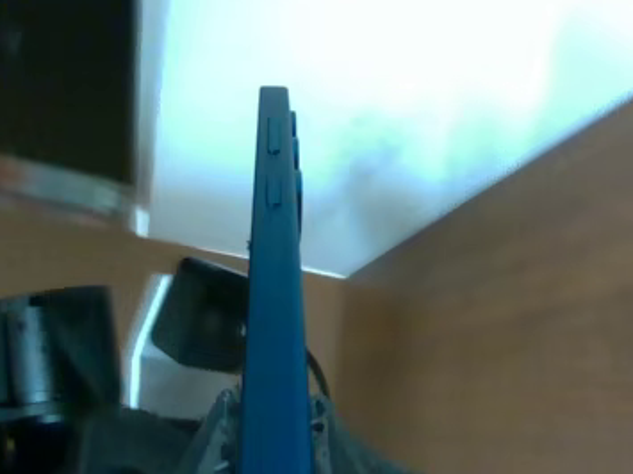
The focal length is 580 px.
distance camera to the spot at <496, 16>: 40.8 centimeters.
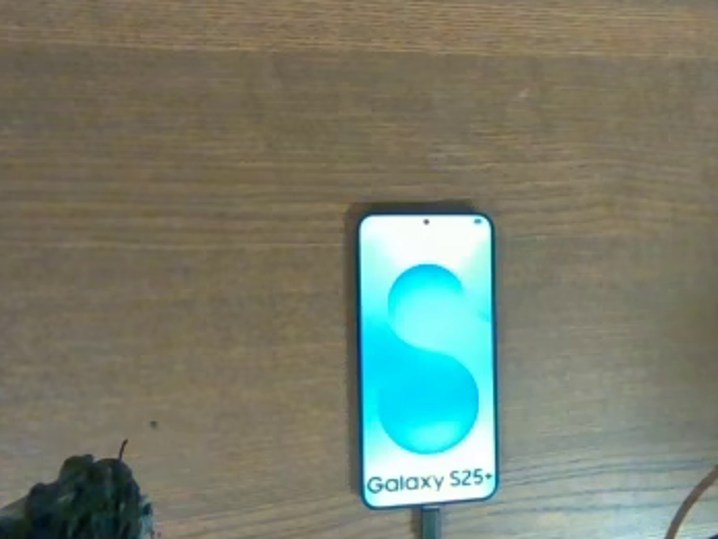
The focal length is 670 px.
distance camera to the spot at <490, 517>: 37.2 centimeters.
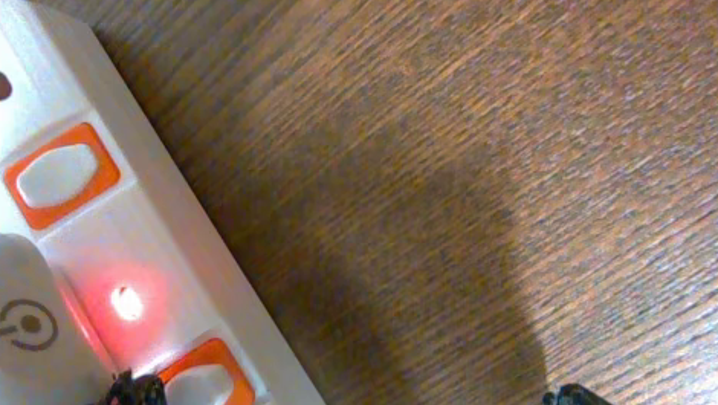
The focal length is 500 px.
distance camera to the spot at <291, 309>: 11.9 centimeters.
